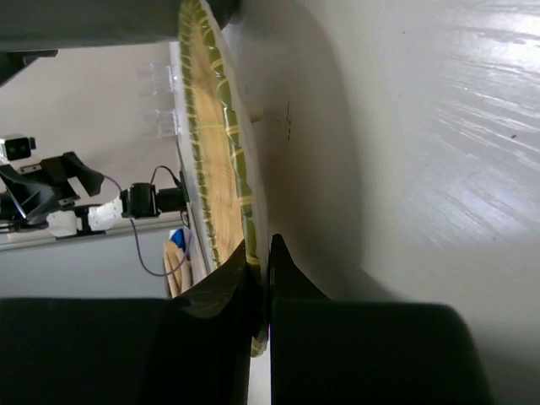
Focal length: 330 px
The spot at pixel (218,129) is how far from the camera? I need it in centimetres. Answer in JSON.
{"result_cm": 19.6}
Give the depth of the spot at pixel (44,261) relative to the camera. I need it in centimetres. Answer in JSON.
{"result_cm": 104.9}
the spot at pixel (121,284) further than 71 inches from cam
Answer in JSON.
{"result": false}
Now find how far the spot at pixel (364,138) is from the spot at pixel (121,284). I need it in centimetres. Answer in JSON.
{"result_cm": 129.7}
